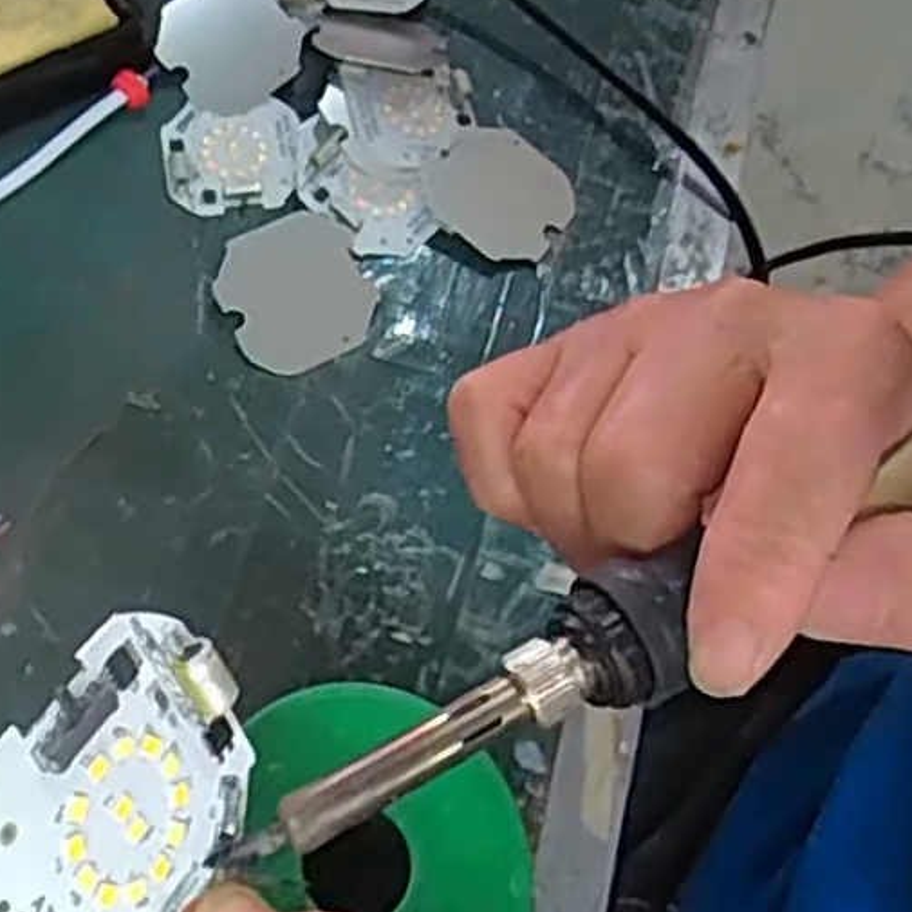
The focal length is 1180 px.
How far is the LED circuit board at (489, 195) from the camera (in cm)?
39.4
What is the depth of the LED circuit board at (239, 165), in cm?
39.7
